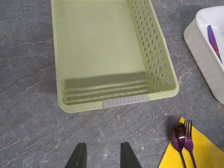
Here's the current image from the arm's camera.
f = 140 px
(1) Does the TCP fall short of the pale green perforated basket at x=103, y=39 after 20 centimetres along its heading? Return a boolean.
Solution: true
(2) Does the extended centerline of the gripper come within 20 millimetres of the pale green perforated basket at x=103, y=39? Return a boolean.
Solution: true
